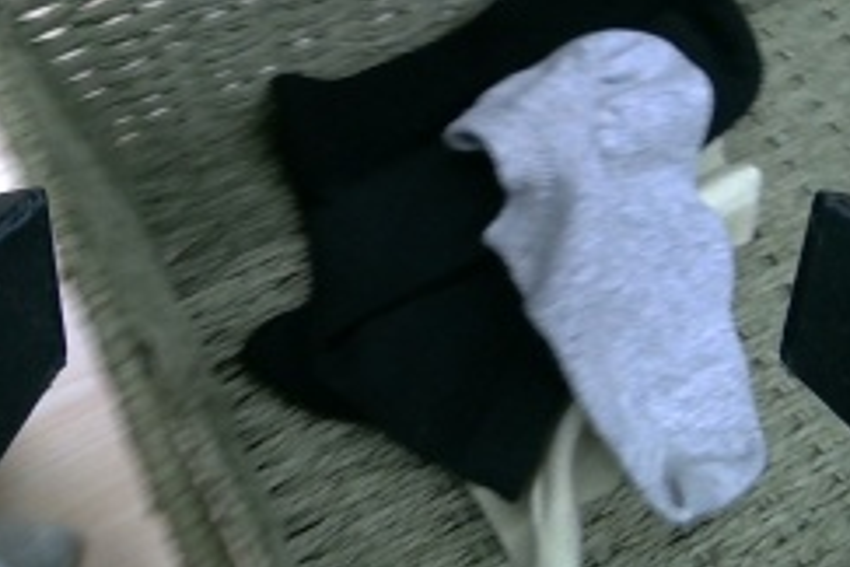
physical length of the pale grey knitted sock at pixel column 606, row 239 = 5 inches.
